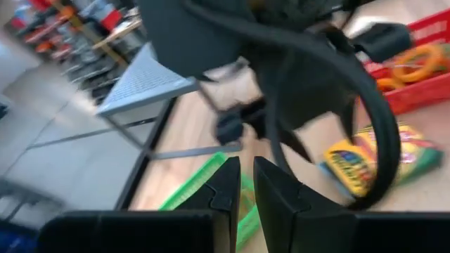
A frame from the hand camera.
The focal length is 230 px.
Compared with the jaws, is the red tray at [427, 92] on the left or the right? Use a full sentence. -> With respect to the fingers, the red tray at [427, 92] is located on the right.
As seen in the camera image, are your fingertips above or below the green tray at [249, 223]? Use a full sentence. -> In the camera image, the fingertips are above the green tray at [249, 223].
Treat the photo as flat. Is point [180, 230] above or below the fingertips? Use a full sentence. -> Point [180, 230] appears below the fingertips in the photo.
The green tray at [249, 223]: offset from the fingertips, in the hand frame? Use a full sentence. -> Getting the fingertips onto the green tray at [249, 223] requires moving 0.6 in right, 5.5 in down and 4.5 in forward.
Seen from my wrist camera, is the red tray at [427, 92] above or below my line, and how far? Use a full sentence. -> The end-effector-frame vertical offset from the gripper line to the red tray at [427, 92] comes out to 0.2 in up.
